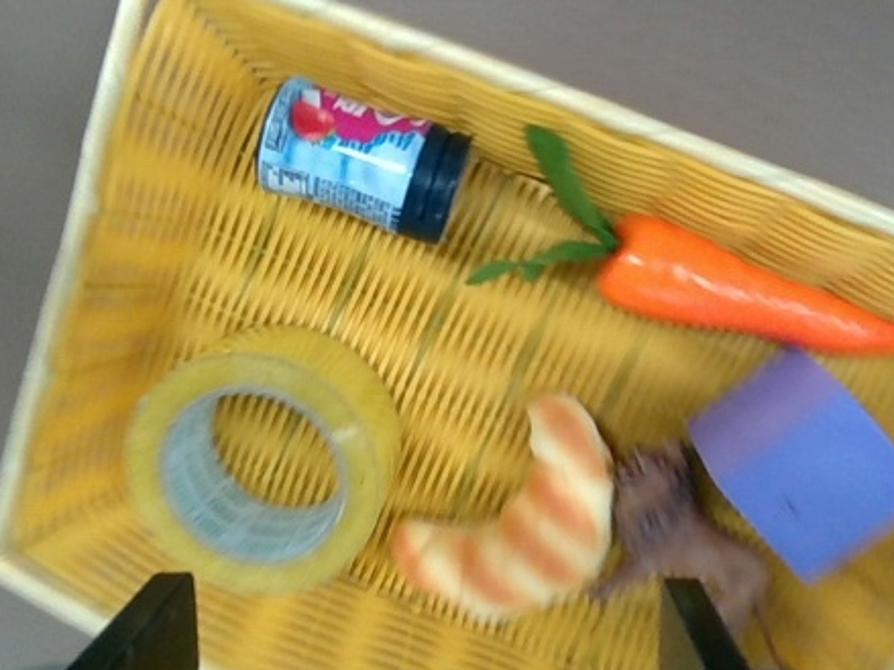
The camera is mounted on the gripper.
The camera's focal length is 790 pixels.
Input: If the gripper moved sideways into the tape at (241, 540), which side of the gripper, right or left, would lead into the contact, as the camera sees it?
Output: Left
Input: Imagine wiping the image blank with a sideways stroke beginning at the left border. Does the tape at (241, 540) vanish ahead of the centre point?
Output: Yes
